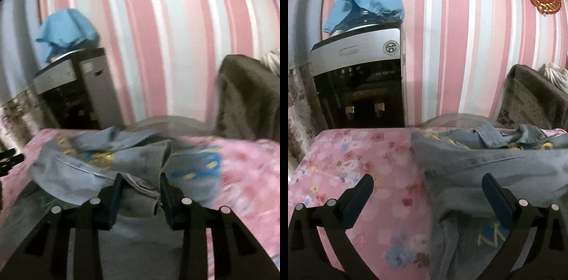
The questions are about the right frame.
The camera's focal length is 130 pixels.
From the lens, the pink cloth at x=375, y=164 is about 26 centimeters away.
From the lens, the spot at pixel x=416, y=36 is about 54 centimeters away.
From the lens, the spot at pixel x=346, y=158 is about 26 centimeters away.
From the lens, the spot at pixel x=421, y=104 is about 81 centimeters away.
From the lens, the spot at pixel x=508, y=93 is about 75 centimeters away.
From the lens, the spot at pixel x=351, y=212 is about 6 centimeters away.
